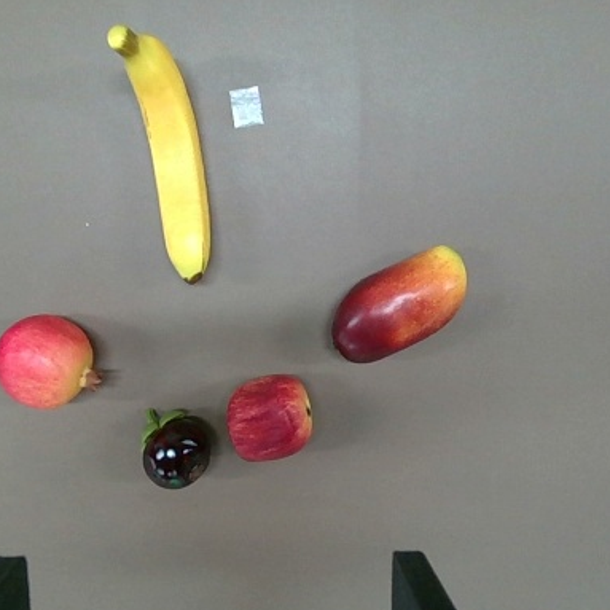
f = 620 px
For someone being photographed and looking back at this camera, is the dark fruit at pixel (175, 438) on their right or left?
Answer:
right
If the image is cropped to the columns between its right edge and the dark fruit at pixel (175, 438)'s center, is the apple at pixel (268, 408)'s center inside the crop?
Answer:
yes
